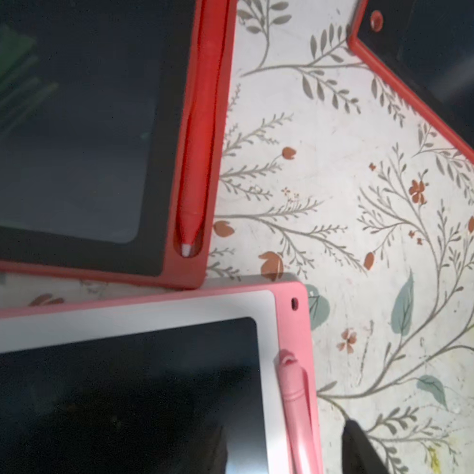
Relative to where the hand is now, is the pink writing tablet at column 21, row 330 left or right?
Left
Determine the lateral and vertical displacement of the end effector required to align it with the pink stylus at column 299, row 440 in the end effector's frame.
7mm right, 30mm down
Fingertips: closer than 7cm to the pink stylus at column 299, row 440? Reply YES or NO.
YES
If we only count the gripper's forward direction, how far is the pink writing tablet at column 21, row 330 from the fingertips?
11mm
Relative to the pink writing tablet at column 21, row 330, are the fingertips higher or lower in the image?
Lower
